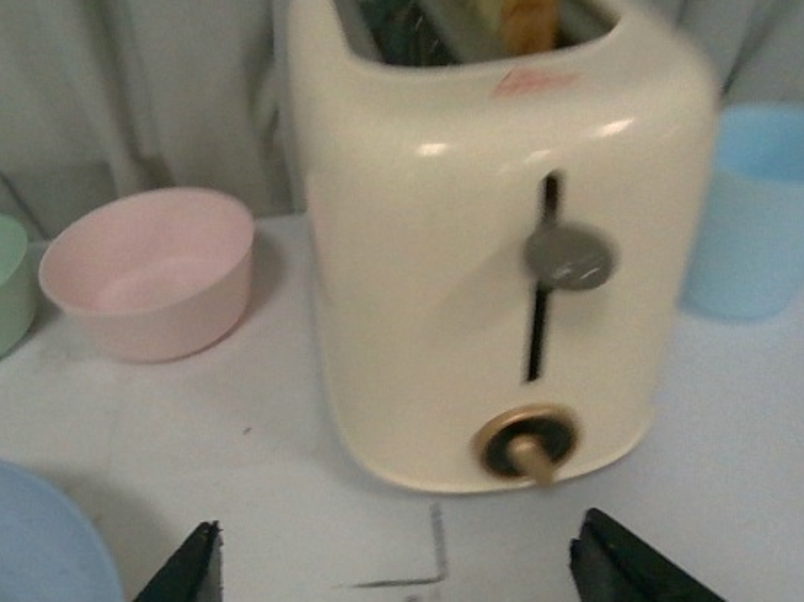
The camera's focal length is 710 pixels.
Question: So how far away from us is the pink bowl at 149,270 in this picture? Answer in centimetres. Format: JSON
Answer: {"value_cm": 44.8}

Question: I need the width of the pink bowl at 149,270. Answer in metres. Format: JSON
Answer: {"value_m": 0.116}

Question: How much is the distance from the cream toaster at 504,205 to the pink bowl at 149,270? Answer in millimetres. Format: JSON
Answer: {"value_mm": 294}

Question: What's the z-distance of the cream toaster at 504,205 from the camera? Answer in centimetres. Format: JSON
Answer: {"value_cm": 19.9}

